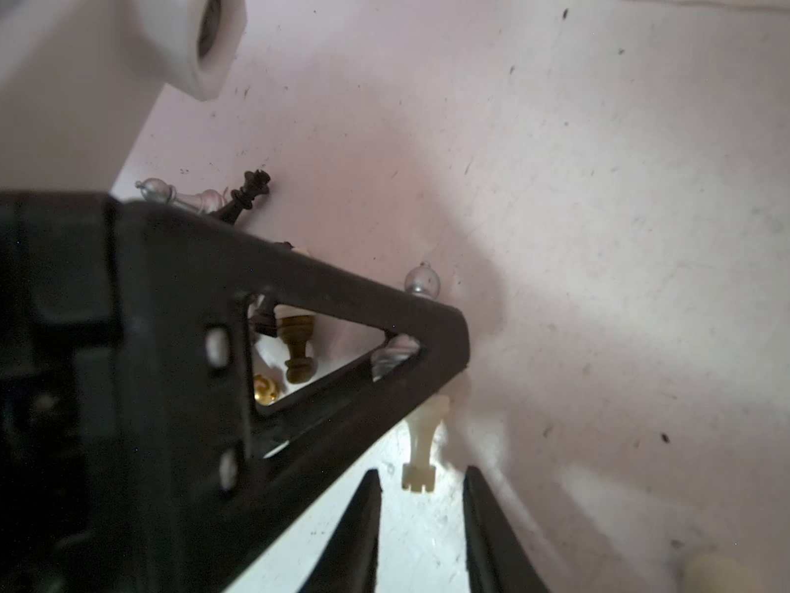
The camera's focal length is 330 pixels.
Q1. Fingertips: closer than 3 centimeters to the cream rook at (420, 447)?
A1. Yes

